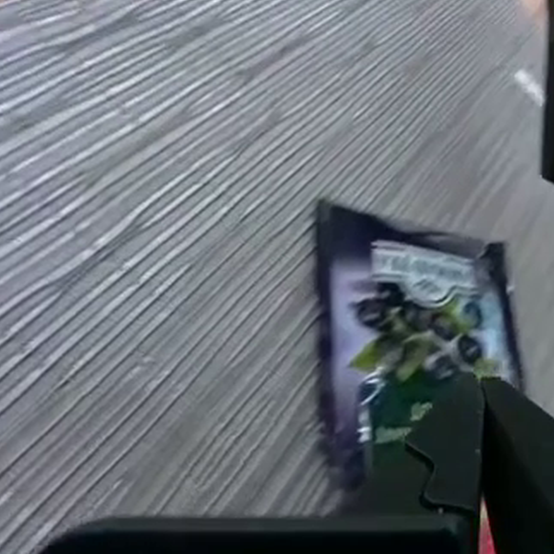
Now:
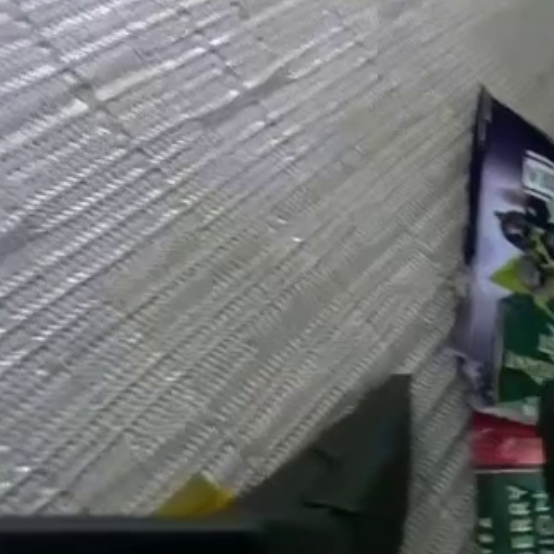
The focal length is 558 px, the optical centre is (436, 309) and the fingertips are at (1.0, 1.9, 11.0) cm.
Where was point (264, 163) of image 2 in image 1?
[123, 310]
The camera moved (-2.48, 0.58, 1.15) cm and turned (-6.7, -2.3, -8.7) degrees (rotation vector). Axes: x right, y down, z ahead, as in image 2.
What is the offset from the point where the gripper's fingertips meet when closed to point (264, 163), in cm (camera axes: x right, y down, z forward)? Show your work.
Match in image 1: (123, 310)
Lens distortion: small
Without the rotation = (123, 310) rotated by (6.7, 2.3, 8.7) degrees = (157, 200)
Parallax in x = 157 - 264 = -107 px
Pixels from centre = 157 - 436 = -279 px
Depth = (focal length * move right - pixels from centre * move ahead) / parallax = (558 * (-2.48) - (-279) * 1.15) / (-107) = (-1383.84 - (-320.85)) / (-107) = -1062.99 / (-107) = 9.9 cm
Right of the camera = (x - centre x) * depth / focal length = (264 - 436) * 9.9 / 558 = -3.1 cm
Down from the camera = (y - centre y) * depth / focal length = (163 - 309) * 9.9 / 558 = -2.6 cm
From the fingertips = (right, down, depth) - fingertips = (-3.1, -2.6, 9.9) - (1.0, 1.9, 11.0) = (-4.1, -4.5, -1.1) cm
Between the fingers? no
